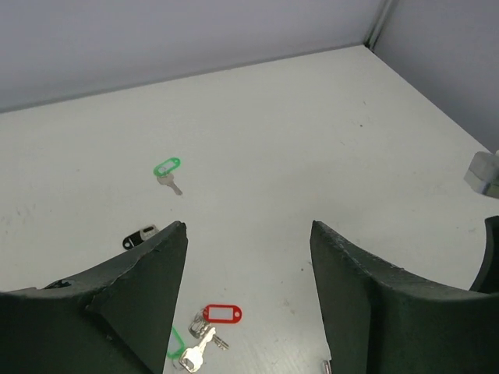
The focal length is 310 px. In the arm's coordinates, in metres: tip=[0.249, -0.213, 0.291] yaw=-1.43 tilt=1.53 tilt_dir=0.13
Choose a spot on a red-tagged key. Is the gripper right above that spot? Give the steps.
Red-tagged key: pixel (217, 313)
Spot straight below the gripper: (219, 342)
Gap right in the image ≈ -0.006 m
Gap up in the image ≈ 0.032 m
Image right, in the arm's axes = (cos(yaw), sin(yaw)) = (cos(-1.43), sin(-1.43)) = (0.140, -0.990)
Image up, in the arm's axes = (-sin(yaw), cos(yaw)) = (0.990, 0.140)
Move = gap right × image right + gap up × image up = -0.006 × (0.140, -0.990) + 0.032 × (0.990, 0.140) = (0.031, 0.010) m
New position = tip + move = (0.249, -0.213) + (0.031, 0.010) = (0.280, -0.203) m
Length of the move = √(0.031² + 0.010²) = 0.033 m
Lined up (within 0.02 m)? 0.033 ≥ 0.02, so no
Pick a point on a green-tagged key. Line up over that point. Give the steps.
Green-tagged key: pixel (165, 167)
Spot straight below the gripper: (219, 342)
Gap right in the image ≈ -0.108 m
Gap up in the image ≈ 0.260 m
Image right, in the arm's axes = (cos(yaw), sin(yaw)) = (cos(-1.43), sin(-1.43)) = (0.140, -0.990)
Image up, in the arm's axes = (-sin(yaw), cos(yaw)) = (0.990, 0.140)
Move = gap right × image right + gap up × image up = -0.108 × (0.140, -0.990) + 0.260 × (0.990, 0.140) = (0.242, 0.143) m
New position = tip + move = (0.249, -0.213) + (0.242, 0.143) = (0.491, -0.070) m
Length of the move = √(0.242² + 0.143²) = 0.281 m
Already lined up (within 0.02 m)? 0.281 ≥ 0.02, so no
